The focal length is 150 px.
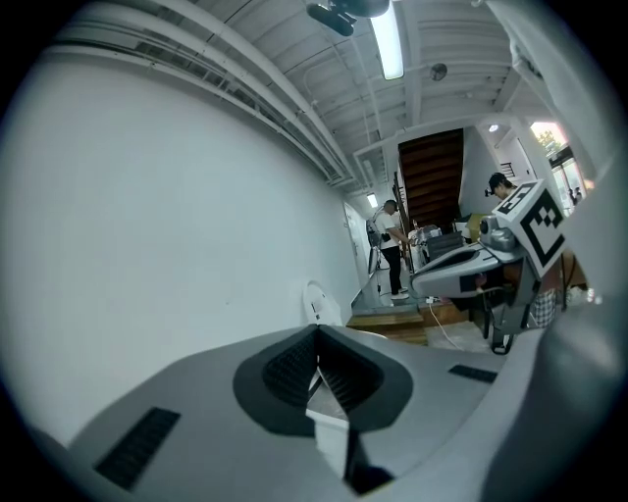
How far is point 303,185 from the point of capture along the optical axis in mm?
1738

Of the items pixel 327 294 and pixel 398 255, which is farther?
pixel 398 255

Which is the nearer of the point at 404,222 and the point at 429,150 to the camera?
the point at 429,150

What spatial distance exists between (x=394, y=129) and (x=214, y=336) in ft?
9.418

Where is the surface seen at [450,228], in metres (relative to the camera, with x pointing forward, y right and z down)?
(2.200, 2.607, -0.426)

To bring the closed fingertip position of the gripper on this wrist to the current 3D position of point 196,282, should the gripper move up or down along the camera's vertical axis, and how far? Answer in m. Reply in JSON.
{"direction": "down", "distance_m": 0.092}

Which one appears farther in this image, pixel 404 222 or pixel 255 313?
pixel 404 222

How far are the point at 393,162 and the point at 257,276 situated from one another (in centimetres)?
296.3

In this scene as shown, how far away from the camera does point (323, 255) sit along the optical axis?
1766 mm

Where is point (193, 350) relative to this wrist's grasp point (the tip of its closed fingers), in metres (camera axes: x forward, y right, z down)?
(0.356, -0.531, 0.381)

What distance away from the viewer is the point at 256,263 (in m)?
0.907

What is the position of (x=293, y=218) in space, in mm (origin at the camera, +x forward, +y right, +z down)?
(1402, -191, -322)

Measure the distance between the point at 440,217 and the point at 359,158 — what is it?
92.89 inches

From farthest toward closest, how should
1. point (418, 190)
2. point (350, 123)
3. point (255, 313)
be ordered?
1. point (418, 190)
2. point (350, 123)
3. point (255, 313)

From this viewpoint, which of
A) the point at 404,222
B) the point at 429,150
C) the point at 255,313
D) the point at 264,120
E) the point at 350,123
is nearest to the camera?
the point at 255,313

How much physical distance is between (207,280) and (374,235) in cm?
215.5

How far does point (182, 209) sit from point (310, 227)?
1.245 metres

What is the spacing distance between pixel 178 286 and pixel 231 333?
34.8 centimetres

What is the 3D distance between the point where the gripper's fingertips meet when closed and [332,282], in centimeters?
173.7

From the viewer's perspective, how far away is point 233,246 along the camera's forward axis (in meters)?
0.785

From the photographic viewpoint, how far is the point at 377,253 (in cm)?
226.3

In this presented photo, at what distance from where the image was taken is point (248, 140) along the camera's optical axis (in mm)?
1028

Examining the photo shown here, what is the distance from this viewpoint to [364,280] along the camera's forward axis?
326.7 centimetres

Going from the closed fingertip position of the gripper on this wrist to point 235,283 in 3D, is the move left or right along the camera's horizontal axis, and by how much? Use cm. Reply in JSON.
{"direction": "left", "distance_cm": 43.8}

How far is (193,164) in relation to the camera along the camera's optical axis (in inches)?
24.36

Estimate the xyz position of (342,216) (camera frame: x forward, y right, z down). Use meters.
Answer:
(2.909, 0.592, -0.711)

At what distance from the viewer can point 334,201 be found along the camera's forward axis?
2.642m
